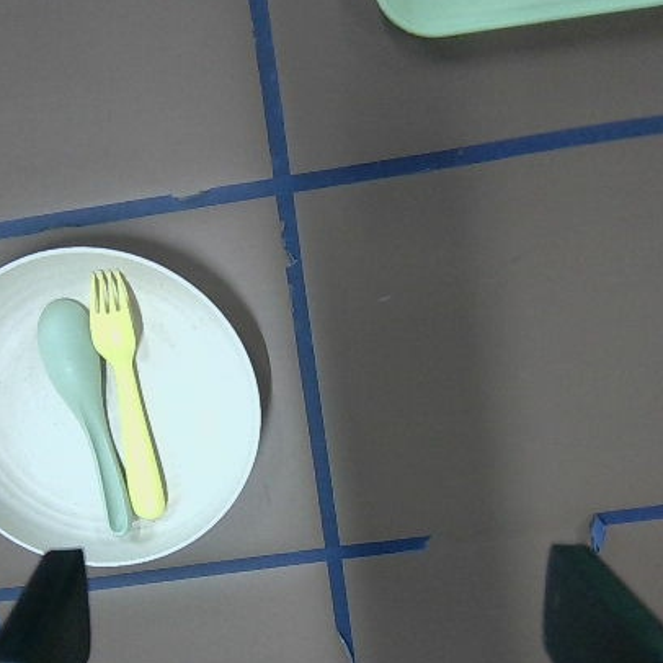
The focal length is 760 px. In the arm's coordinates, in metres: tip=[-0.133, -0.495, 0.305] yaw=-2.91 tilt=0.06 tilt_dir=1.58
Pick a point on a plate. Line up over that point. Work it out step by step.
Plate: pixel (198, 400)
Where the gripper would land: (297, 310)
Gap right in the image ≈ -0.061 m
Gap up in the image ≈ -0.054 m
Image right, in the arm's axes = (cos(yaw), sin(yaw)) = (cos(-2.91), sin(-2.91)) = (-0.973, -0.230)
Image up, in the arm's axes = (-sin(yaw), cos(yaw)) = (0.230, -0.973)
Move = gap right × image right + gap up × image up = -0.061 × (-0.973, -0.230) + (-0.054) × (0.230, -0.973) = (0.047, 0.067) m
Target = tip + move = (-0.133, -0.495) + (0.047, 0.067) = (-0.086, -0.428) m
Length of the move = √(0.047² + 0.067²) = 0.082 m
Lined up before the move (within 0.02 m)? 0.082 ≥ 0.02, so no
